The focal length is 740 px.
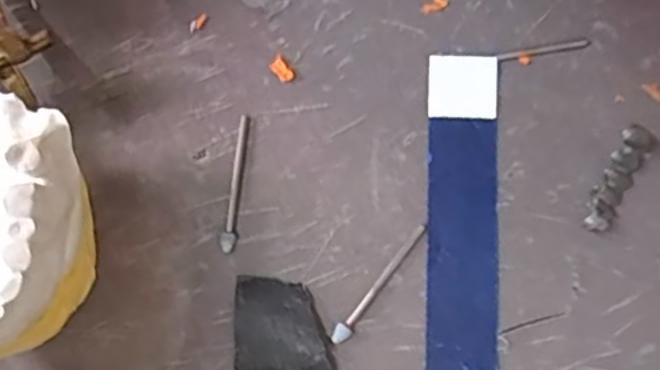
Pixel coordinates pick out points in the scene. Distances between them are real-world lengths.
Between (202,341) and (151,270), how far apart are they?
0.026m

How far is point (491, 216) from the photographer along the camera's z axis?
21.9 centimetres

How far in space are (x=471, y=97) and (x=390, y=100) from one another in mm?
25

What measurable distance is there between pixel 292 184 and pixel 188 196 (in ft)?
0.104

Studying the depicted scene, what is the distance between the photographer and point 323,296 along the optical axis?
0.714 ft

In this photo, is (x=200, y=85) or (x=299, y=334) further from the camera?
(x=200, y=85)

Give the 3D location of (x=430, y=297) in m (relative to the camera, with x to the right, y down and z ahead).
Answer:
(0.029, 0.033, 0.215)

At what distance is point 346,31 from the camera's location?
0.768 feet

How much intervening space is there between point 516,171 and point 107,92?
0.129 metres

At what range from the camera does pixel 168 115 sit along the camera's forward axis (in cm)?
23.3

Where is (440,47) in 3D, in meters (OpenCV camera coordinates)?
(0.035, -0.043, 0.231)

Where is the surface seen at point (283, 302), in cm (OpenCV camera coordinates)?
(-1.3, 3.4, 21.5)

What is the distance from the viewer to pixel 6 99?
198mm

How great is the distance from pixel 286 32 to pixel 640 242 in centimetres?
12.6

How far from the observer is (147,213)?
8.93 inches

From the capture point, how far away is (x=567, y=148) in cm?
22.1

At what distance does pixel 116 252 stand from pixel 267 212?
0.047 metres

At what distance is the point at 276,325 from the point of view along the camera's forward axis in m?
0.212

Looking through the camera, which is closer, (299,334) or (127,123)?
(299,334)

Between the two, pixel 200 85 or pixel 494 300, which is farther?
pixel 200 85

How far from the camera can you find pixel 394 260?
0.714 ft
